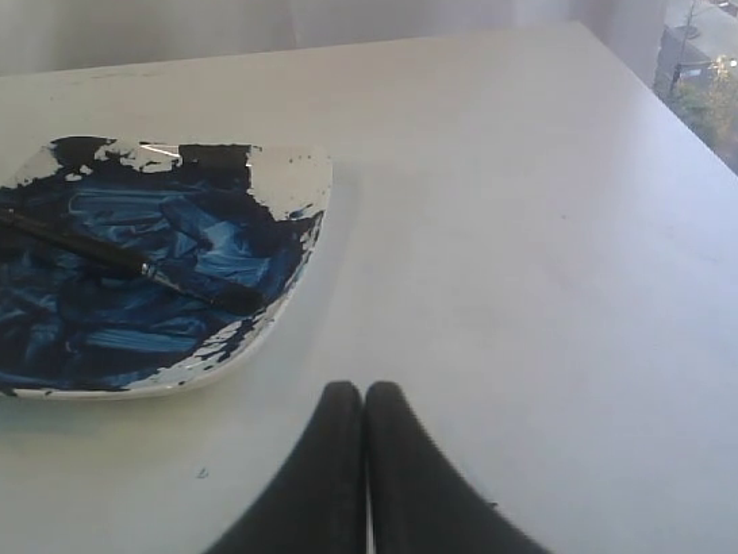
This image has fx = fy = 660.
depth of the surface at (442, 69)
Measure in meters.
0.622
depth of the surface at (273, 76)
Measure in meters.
0.637
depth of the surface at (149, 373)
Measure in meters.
0.329
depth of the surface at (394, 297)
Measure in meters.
0.370
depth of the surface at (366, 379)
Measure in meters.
0.325
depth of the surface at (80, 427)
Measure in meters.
0.312
